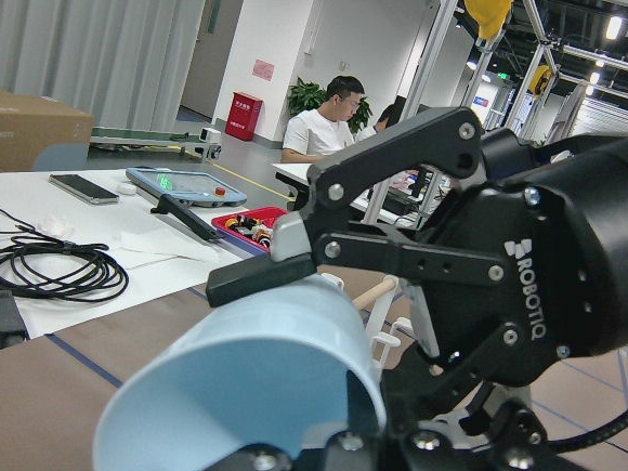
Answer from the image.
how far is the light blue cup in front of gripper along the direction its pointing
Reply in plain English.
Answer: The light blue cup is 3.2cm ahead.
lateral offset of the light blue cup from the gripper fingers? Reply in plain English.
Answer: Something like 4.6cm to the left.
